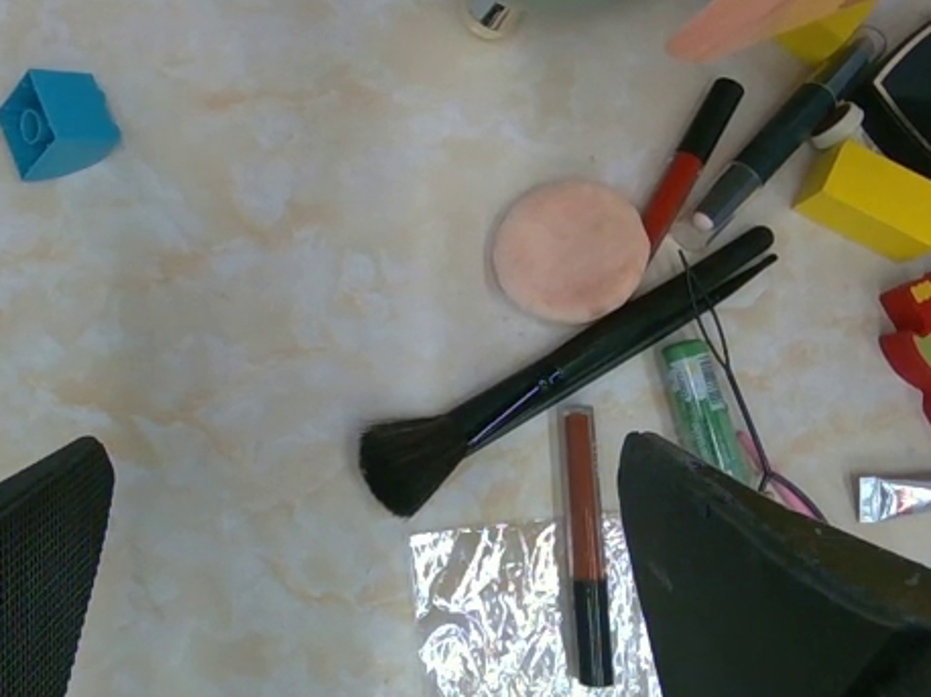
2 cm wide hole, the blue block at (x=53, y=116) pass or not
no

